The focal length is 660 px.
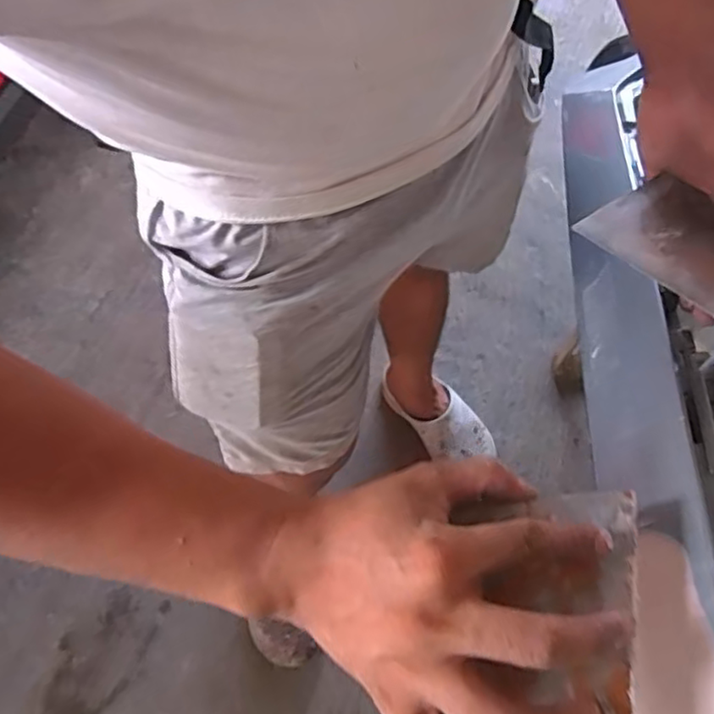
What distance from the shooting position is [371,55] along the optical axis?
300 mm

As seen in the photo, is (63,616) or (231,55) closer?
(231,55)

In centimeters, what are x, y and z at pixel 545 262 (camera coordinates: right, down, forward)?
(41.6, -21.1, 135.6)

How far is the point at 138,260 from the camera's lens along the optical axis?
1487 mm

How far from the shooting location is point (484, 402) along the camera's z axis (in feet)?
4.184

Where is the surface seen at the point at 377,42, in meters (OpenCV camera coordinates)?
(0.012, -0.147, 0.297)

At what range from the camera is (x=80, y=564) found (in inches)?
12.53

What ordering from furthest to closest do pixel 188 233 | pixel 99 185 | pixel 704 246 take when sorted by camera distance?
pixel 99 185 > pixel 188 233 > pixel 704 246

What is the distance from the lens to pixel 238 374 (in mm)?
526

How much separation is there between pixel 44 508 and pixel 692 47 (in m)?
0.395

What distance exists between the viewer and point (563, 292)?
1330 millimetres

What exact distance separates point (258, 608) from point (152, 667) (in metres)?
0.937

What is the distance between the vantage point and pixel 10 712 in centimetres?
115.2

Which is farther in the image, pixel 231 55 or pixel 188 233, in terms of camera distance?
pixel 188 233

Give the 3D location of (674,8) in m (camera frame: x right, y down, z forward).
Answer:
(0.178, -0.196, 0.329)

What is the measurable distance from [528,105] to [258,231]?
0.247 meters

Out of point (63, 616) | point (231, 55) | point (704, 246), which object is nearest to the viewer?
point (231, 55)

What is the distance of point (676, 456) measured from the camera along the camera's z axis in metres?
0.342

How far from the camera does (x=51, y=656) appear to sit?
3.837 feet

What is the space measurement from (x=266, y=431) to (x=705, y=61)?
16.90 inches

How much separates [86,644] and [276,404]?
0.830 metres

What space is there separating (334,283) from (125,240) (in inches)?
44.61
